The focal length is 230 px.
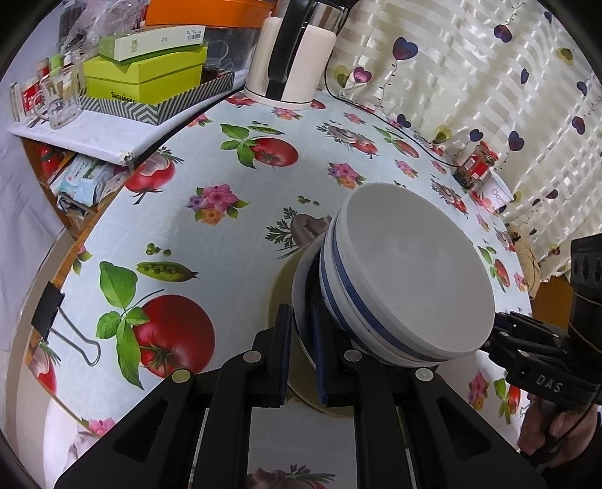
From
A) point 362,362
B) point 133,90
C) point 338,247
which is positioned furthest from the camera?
point 133,90

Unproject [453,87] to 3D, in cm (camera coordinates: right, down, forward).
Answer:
(40.5, -43.1, 38.5)

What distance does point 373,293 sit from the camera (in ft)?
0.275

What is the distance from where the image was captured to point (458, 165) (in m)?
0.544

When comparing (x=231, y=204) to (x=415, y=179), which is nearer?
(x=231, y=204)

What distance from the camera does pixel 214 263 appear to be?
187mm

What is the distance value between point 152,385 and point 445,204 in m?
0.496

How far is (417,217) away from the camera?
0.137 meters

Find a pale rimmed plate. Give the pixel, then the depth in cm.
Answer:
[301,301], 12.8 cm

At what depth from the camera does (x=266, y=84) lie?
33.0 cm

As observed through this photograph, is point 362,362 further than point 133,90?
No

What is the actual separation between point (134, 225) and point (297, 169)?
0.667 ft

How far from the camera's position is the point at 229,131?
0.288 m

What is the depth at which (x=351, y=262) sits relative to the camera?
0.090m

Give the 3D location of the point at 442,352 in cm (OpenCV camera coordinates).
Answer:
(5.8, 4.1, 7.5)

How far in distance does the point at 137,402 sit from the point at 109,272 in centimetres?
11.1

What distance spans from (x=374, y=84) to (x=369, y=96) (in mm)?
45

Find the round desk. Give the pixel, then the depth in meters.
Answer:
(233, 240), 0.204 meters

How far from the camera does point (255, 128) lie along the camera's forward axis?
309 millimetres
